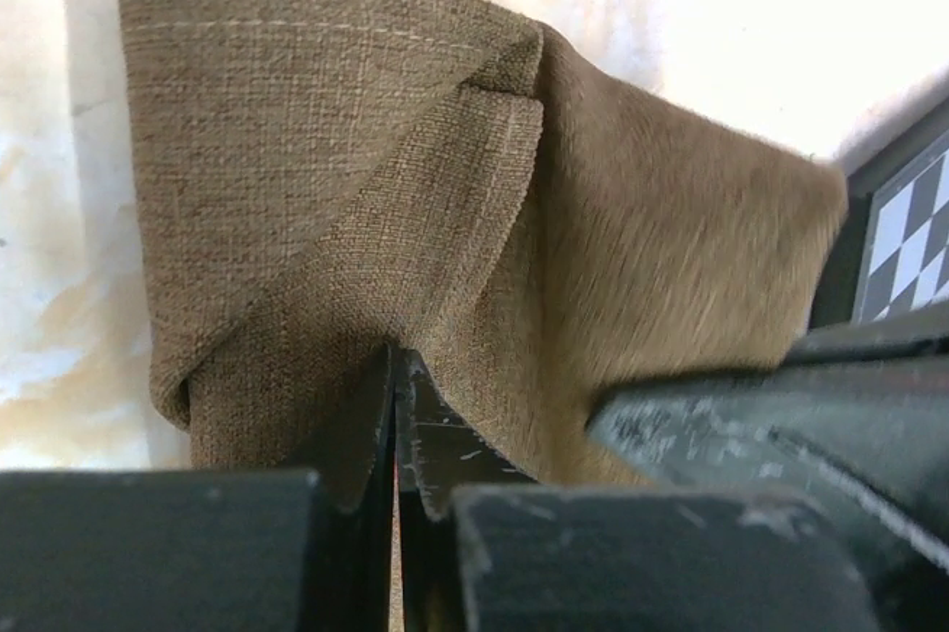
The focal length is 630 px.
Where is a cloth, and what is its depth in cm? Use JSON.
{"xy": [415, 186], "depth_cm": 12.0}
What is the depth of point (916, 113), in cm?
32.7
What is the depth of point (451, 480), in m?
0.075
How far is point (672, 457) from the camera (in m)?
0.131
